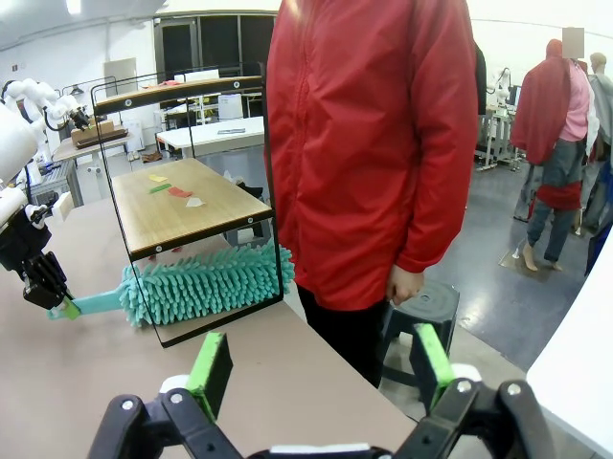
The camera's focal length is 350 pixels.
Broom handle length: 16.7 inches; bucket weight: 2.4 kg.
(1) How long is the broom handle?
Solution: 16.7 inches
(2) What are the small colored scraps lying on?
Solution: Shelf
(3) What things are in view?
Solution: Shelf, duster, robot arms, person, stool, mannequins
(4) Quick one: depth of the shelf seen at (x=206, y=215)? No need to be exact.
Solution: 0.47 m.
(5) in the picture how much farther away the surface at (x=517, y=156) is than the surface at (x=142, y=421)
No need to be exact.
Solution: 4.16 m.
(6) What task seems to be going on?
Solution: Cleaning a shelf with a duster
